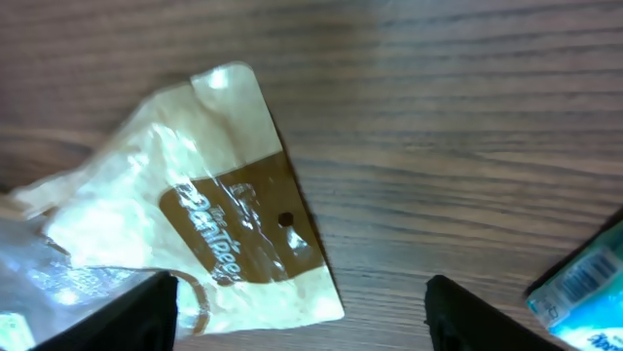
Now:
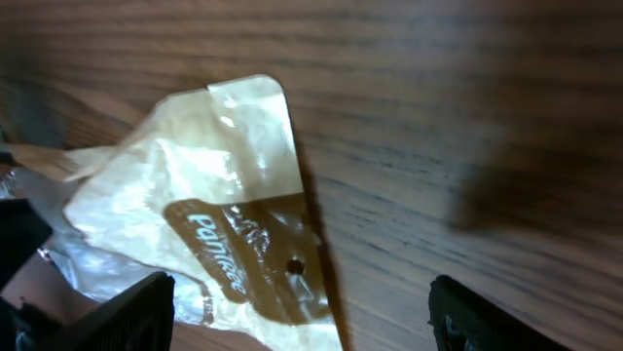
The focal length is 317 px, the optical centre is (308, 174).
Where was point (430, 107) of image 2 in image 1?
[435, 98]
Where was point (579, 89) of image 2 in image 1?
[514, 75]
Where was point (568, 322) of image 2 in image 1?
[530, 223]
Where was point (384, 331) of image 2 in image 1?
[413, 284]
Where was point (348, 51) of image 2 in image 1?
[377, 68]
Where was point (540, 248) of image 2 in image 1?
[509, 177]
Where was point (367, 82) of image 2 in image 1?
[391, 87]
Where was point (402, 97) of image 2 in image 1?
[416, 94]
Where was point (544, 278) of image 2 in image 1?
[514, 197]
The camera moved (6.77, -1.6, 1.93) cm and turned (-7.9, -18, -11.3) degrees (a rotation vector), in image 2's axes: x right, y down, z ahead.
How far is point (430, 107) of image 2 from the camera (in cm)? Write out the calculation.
Match in image 1: (435, 98)
Lens distortion: small
Without the rotation = (435, 98) rotated by (7.9, 18, 11.3) degrees = (604, 73)
Parallax in x = 604 - 430 = 174 px
Pixels from centre = 604 - 308 = 296 px
Depth = (focal length × move right - pixels from centre × move ahead) / parallax = (317 × 6.77 - 296 × 1.93) / 174 = (2146.09 - 571.28) / 174 = 1574.81 / 174 = 9.1 cm
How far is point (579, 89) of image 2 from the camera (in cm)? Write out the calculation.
Match in image 1: (514, 75)
Lens distortion: small
Without the rotation = (514, 75) rotated by (7.9, 18, 11.3) degrees = (751, 53)
Parallax in x = 751 - 579 = 172 px
Pixels from centre = 751 - 308 = 443 px
Depth = (focal length × move right - pixels from centre × move ahead) / parallax = (317 × 6.77 - 443 × 1.93) / 172 = (2146.09 - 854.99) / 172 = 1291.1 / 172 = 7.5 cm
